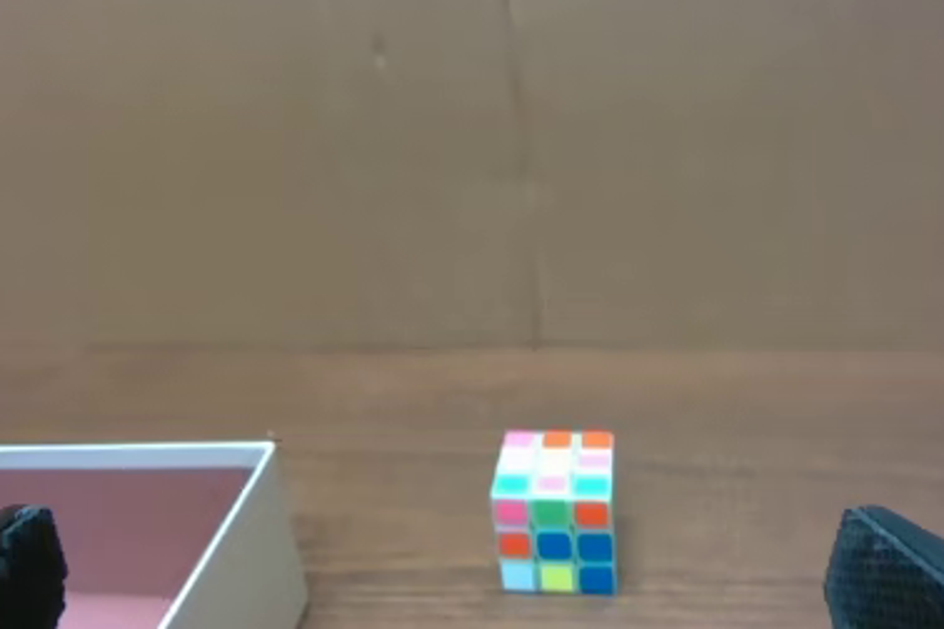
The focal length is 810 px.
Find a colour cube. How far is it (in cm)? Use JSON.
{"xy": [555, 463], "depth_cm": 39.5}
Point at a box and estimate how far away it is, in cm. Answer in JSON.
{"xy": [206, 495], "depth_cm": 38.6}
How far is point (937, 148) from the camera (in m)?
0.525
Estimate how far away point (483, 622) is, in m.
0.376
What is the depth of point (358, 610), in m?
0.393
